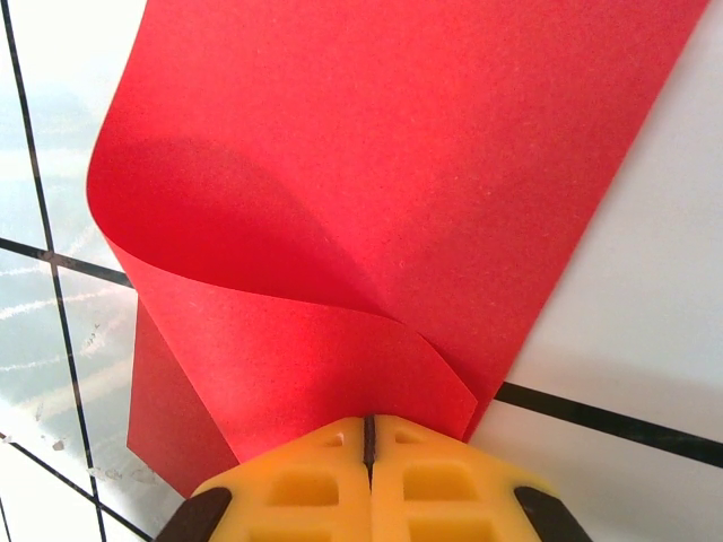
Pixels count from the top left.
How much distance separates the camera from point (198, 481)?
a: 0.227 meters
b: 0.386 meters
c: 0.133 meters
Answer: c
Quick one: depth of point (426, 453)?
a: 0.073 meters
b: 0.050 meters
Answer: a
Where along the depth axis is point (546, 320), counting from the camera?
a: 0.039 meters
b: 0.128 meters
c: 0.233 meters
d: 0.071 meters
Answer: d
